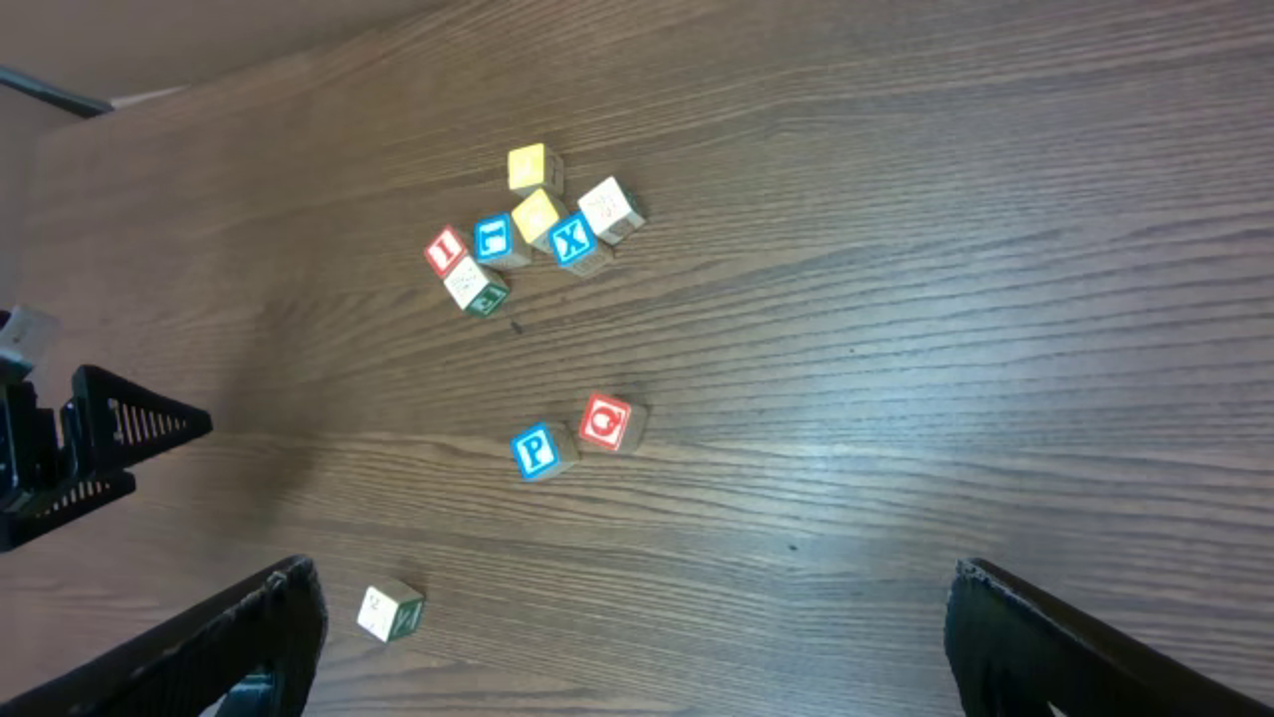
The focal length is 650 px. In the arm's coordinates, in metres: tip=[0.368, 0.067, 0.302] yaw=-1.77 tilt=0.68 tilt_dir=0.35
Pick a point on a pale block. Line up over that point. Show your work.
Pale block: pixel (391, 610)
Spot straight below the gripper: (837, 483)
Offset right in the image: about -0.309 m
Offset up in the image: about -0.099 m
Image right, in the arm's axes = (cos(yaw), sin(yaw)) = (cos(-1.77), sin(-1.77)) = (-0.198, -0.980)
Image up, in the arm's axes = (-sin(yaw), cos(yaw)) = (0.980, -0.198)
Move = offset right * image right + offset up * image up = -0.309 * (-0.198, -0.980) + (-0.099) * (0.980, -0.198) = (-0.036, 0.322) m
Goal = tip + move = (0.368, 0.067) + (-0.036, 0.322) = (0.332, 0.389) m
Length of the move = sqrt((-0.036)^2 + 0.322^2) = 0.324 m
Lined up before moving (within 0.02 m)? 0.324 >= 0.02, so no
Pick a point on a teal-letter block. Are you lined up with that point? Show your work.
Teal-letter block: pixel (532, 453)
Spot straight below the gripper: (837, 483)
Offset right in the image: about -0.191 m
Offset up in the image: about 0.016 m
Image right, in the arm's axes = (cos(yaw), sin(yaw)) = (cos(-1.77), sin(-1.77)) = (-0.198, -0.980)
Image up, in the arm's axes = (-sin(yaw), cos(yaw)) = (0.980, -0.198)
Move = offset right * image right + offset up * image up = -0.191 * (-0.198, -0.980) + 0.016 * (0.980, -0.198) = (0.053, 0.184) m
Goal = tip + move = (0.368, 0.067) + (0.053, 0.184) = (0.421, 0.251) m
Length of the move = sqrt(0.053^2 + 0.184^2) = 0.191 m
Lined up (within 0.02 m)? 0.191 >= 0.02, so no
